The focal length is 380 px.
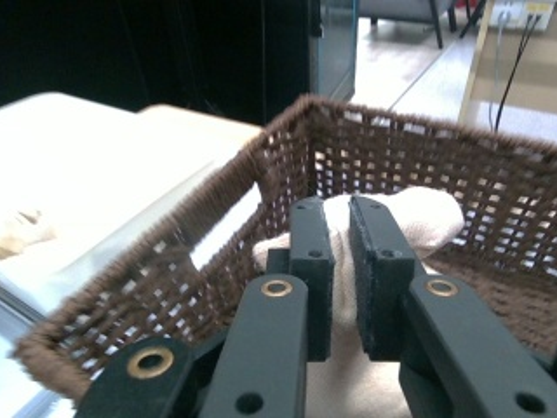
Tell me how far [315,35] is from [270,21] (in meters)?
0.215

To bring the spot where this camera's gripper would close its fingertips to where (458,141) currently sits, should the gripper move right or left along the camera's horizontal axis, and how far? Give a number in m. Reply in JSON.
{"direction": "right", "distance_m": 0.116}

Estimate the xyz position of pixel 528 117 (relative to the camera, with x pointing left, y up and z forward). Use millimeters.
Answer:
(-1032, 378, 1482)

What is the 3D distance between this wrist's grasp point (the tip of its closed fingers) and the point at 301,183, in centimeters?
23.2

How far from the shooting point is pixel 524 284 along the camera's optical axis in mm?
290

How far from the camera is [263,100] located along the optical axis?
1.477m

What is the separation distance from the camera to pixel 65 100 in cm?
47.3

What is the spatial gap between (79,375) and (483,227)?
29.5cm

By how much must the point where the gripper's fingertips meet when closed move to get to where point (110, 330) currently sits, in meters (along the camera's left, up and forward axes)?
(0.097, -0.051, 0.075)

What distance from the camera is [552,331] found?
0.257m

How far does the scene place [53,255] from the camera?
285mm

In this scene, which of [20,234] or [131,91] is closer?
[20,234]

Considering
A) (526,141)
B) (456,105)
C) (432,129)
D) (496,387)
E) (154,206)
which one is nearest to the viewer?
(496,387)

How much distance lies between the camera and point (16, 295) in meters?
0.315

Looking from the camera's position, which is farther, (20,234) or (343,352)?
(20,234)

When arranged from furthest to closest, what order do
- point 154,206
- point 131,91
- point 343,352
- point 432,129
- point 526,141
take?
point 131,91 → point 154,206 → point 432,129 → point 526,141 → point 343,352

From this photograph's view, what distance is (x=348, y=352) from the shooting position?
0.109 m

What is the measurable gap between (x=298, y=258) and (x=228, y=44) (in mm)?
1476

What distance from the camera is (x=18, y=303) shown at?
0.325 metres

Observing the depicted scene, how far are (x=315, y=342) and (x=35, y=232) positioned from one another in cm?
28.7

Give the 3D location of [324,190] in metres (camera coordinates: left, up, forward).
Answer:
(-0.046, 0.018, 0.368)

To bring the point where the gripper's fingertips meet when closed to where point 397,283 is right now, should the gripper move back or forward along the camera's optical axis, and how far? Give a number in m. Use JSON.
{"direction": "back", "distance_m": 0.036}

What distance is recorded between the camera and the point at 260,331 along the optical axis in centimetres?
6.0

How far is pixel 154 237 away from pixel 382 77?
2458 millimetres

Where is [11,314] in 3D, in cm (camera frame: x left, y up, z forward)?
(21.4, -8.5, 31.8)

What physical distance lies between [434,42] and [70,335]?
11.020 feet

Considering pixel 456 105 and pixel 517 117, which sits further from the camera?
pixel 456 105
